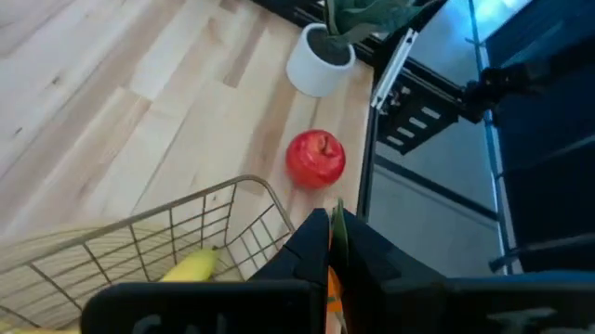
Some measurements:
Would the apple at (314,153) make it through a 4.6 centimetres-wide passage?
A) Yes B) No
B
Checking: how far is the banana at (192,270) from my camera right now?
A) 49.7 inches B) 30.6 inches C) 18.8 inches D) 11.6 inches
D
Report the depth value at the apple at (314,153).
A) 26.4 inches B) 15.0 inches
B
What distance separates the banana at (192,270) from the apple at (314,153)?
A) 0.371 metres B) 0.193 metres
B
